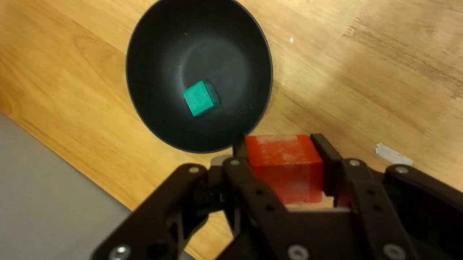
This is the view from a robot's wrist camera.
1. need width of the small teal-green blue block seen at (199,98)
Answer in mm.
roughly 38 millimetres
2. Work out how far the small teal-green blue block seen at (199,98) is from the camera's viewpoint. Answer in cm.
Roughly 32.8 centimetres from the viewpoint.
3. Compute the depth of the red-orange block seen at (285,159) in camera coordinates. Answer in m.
0.141 metres or so.
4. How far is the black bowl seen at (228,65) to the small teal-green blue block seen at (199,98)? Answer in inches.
Somewhere around 2.2 inches.
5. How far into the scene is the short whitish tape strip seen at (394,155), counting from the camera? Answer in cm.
Maybe 30.1 centimetres.
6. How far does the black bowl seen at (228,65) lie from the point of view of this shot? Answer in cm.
Estimated at 33.6 centimetres.
